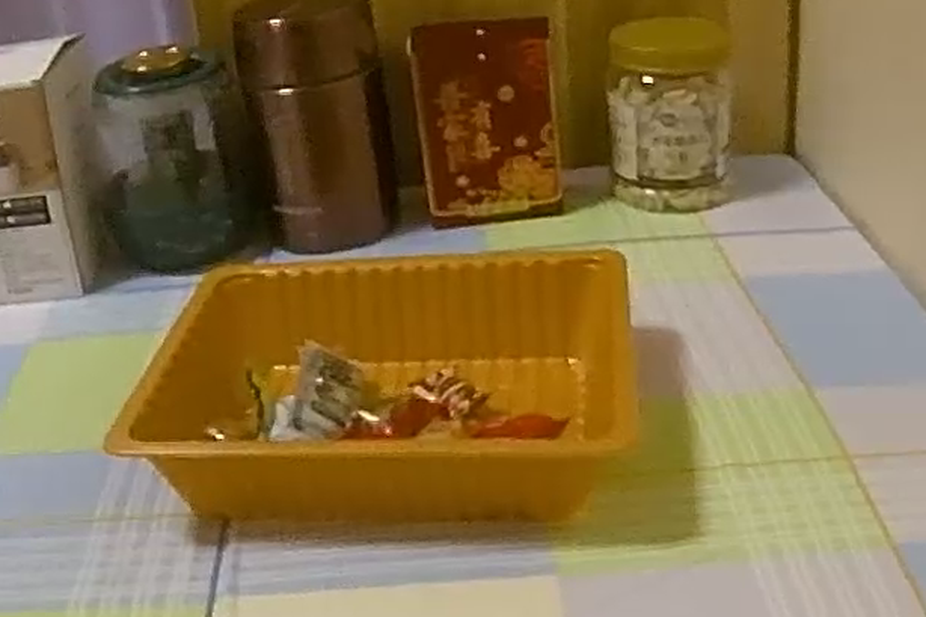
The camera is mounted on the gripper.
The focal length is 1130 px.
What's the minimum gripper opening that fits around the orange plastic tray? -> The orange plastic tray: about 0.272 m.
